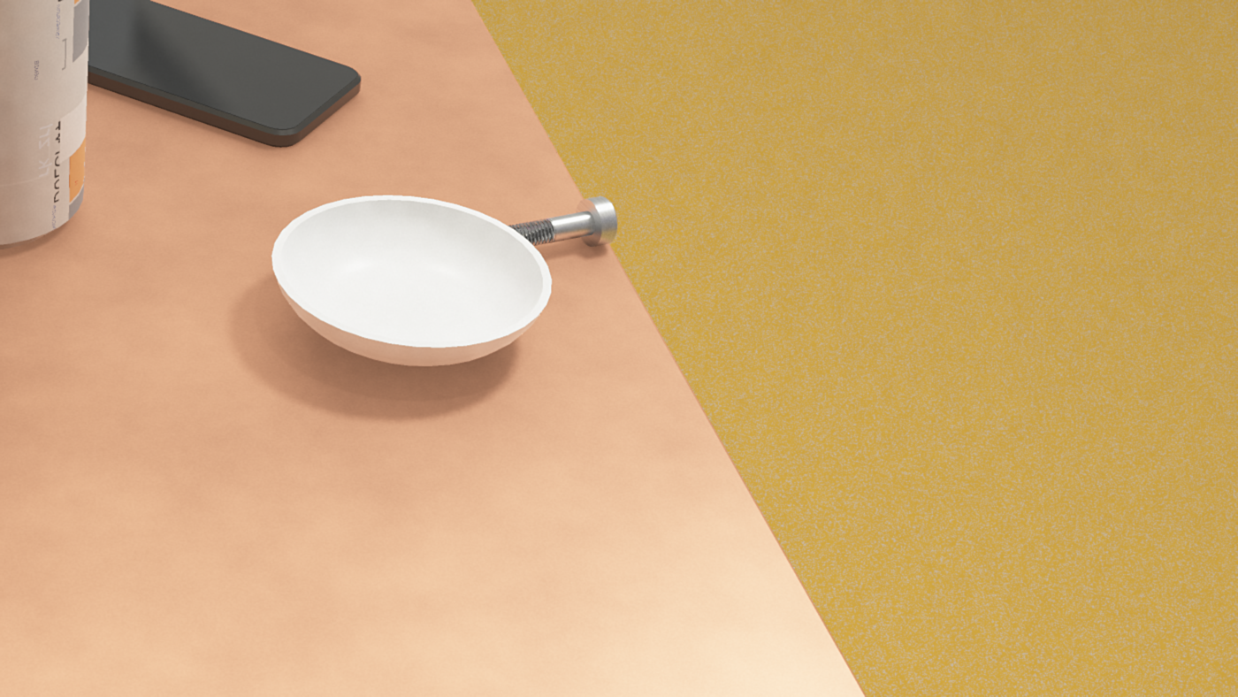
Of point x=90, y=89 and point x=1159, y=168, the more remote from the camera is point x=1159, y=168.
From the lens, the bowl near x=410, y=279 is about 0.81m away.
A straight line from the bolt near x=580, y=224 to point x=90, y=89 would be 0.22m long.
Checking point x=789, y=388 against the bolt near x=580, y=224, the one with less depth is the bolt near x=580, y=224.
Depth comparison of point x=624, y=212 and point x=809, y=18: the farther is point x=809, y=18.
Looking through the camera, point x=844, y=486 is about 2.12m away.
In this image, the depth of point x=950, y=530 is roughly 2.09m.
